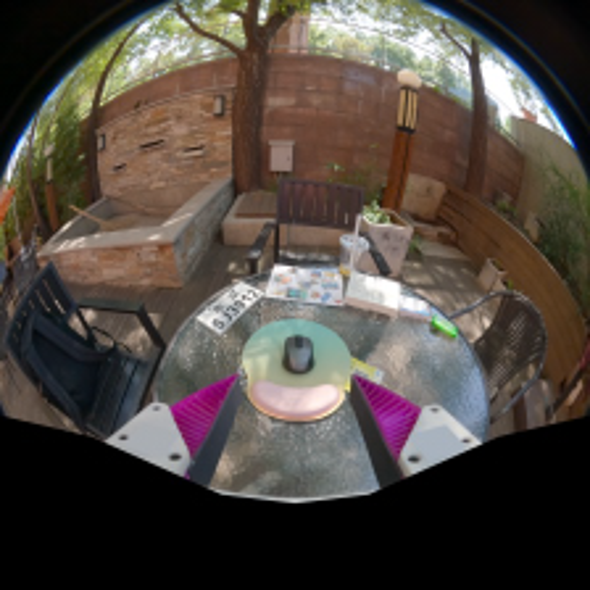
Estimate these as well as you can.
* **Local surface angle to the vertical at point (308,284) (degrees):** 90 deg
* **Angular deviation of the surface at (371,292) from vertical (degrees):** 88 deg
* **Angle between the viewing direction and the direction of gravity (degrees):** 49 deg
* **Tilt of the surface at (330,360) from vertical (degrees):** 88 deg
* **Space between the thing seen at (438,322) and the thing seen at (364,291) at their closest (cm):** 11.0 centimetres
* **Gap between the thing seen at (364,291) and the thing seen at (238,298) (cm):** 21.9 centimetres
